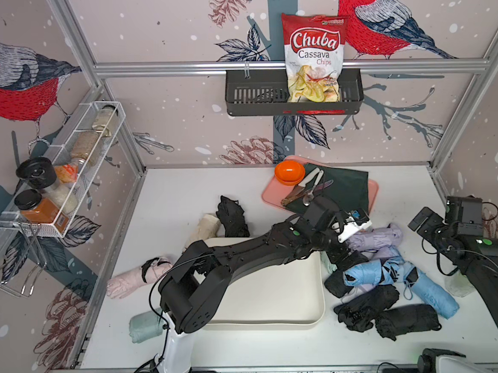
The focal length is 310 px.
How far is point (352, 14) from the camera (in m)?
0.868
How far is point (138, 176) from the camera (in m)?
1.272
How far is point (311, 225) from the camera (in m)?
0.690
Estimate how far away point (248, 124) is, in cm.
115.4
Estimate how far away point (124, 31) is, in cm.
87.0
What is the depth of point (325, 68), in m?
0.851
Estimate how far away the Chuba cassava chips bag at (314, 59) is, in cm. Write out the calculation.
Physical size ≈ 23.2 cm
Opposite edges: (314, 15), (314, 103)
Size in the image = 103 - 15 = 88 px
Depth = focal length · physical size / size in the image = 310 · 23.2 / 88 = 81.7 cm
